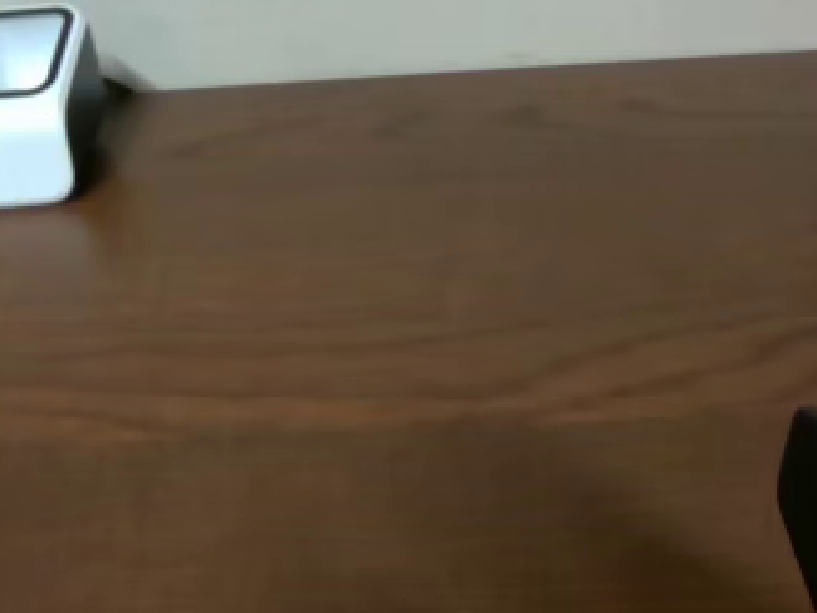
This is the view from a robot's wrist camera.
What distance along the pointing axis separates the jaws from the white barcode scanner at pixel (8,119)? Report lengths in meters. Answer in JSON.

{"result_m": 0.363}

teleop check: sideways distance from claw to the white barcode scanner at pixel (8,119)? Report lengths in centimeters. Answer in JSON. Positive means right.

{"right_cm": -19.5}

